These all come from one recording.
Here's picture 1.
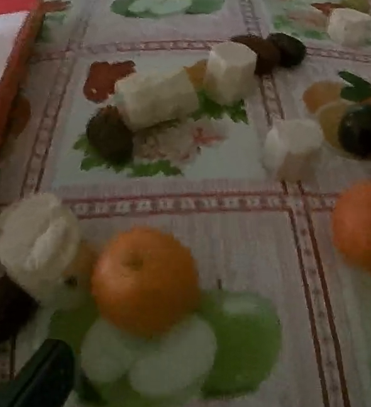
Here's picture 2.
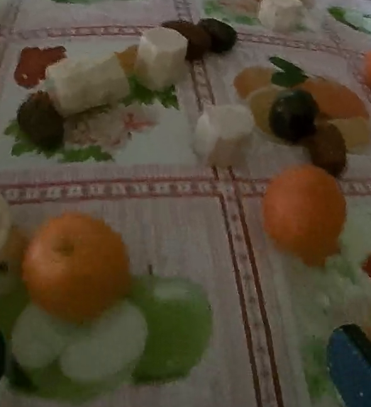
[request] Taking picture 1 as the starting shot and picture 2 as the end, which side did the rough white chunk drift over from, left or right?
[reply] Right
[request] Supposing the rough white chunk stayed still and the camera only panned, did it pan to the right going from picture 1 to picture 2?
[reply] Yes
